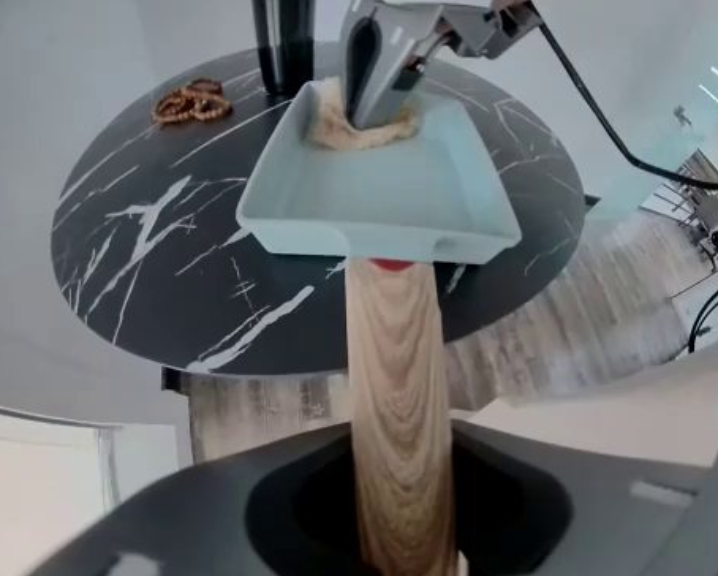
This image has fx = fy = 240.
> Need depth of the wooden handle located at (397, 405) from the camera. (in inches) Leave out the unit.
3.1
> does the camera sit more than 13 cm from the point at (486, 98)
Yes
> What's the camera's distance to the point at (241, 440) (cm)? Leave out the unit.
67.0
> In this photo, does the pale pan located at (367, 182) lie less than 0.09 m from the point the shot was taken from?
No
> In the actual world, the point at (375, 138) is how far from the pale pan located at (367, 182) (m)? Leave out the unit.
0.061
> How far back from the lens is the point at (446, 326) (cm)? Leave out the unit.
12.9
